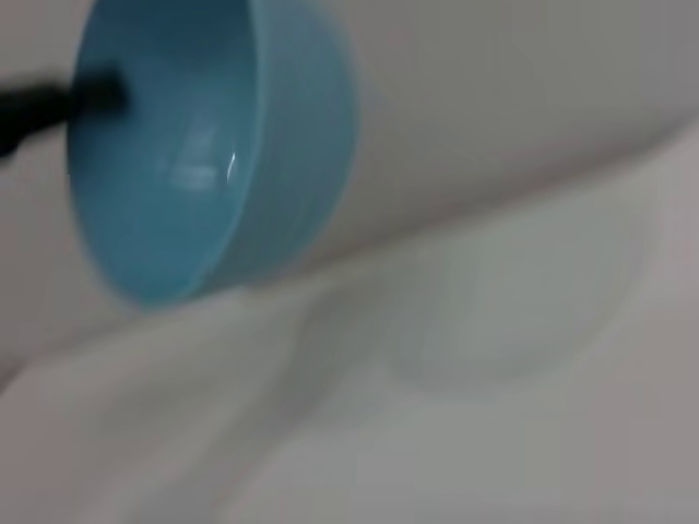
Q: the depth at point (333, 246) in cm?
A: Maybe 57.8 centimeters.
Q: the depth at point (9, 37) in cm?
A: Maybe 48.5 centimeters.
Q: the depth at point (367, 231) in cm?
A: Maybe 55.8 centimeters.
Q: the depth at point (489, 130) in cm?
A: Maybe 46.2 centimeters.
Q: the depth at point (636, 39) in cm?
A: Maybe 40.7 centimeters.
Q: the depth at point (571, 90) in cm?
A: Maybe 43.6 centimeters.
